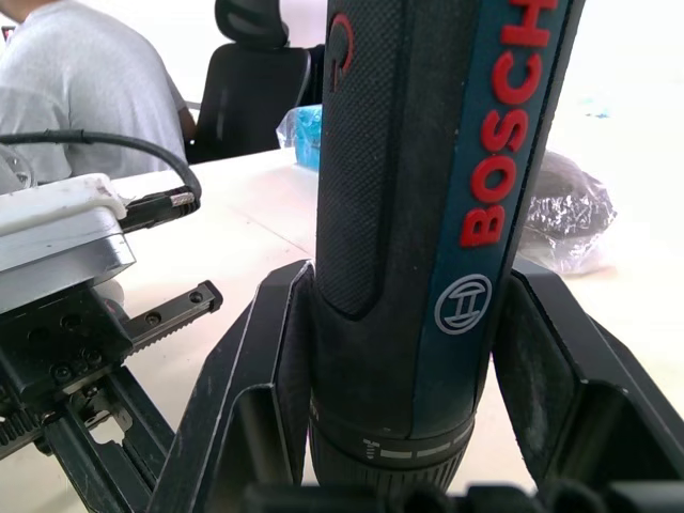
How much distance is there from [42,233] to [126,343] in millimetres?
52

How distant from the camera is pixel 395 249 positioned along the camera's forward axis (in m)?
0.06

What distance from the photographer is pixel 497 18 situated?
0.173 feet

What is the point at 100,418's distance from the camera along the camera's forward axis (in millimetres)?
142

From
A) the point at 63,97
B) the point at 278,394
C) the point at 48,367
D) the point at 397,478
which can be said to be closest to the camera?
the point at 278,394

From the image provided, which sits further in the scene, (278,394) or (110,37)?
(110,37)

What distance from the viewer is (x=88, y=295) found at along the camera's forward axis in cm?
13.3

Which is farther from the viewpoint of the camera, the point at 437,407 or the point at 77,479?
the point at 77,479

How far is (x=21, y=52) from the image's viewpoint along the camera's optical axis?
782 millimetres

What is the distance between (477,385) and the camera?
0.08 meters

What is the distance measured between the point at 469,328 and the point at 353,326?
0.76 inches

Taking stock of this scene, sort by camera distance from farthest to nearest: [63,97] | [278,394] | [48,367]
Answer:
[63,97] → [48,367] → [278,394]

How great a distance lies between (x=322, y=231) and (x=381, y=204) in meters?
0.01

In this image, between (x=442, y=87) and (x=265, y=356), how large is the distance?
45mm

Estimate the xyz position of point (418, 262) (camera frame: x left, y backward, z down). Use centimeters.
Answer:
(-1.1, -6.2, 0.1)

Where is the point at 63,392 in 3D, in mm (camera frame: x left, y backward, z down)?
(86, -128, 43)

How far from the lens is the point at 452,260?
62 millimetres

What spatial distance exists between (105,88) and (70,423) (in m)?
0.89

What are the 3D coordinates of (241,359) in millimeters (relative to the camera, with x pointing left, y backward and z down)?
(15, -63, 16)

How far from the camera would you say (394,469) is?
82 millimetres

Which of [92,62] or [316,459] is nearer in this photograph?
[316,459]

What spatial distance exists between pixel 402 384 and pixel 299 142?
0.63 m

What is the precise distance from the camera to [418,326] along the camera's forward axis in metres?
0.07
